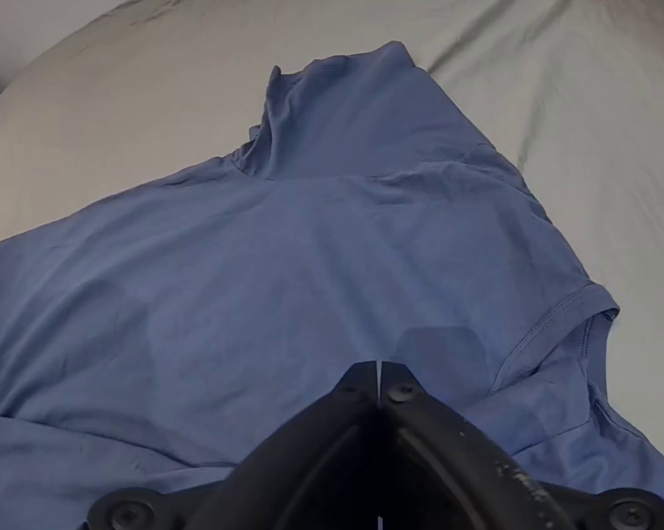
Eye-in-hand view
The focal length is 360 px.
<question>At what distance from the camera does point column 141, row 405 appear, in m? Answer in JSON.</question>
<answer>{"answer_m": 0.228}</answer>
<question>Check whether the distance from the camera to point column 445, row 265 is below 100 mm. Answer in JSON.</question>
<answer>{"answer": false}</answer>
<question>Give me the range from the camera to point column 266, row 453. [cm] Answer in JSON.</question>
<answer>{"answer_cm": 6.8}</answer>
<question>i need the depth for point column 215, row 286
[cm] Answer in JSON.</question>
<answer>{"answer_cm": 26.2}</answer>
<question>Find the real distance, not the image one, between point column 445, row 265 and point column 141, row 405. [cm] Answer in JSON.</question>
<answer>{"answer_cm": 23.2}</answer>
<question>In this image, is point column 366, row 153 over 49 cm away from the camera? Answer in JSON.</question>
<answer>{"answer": false}</answer>
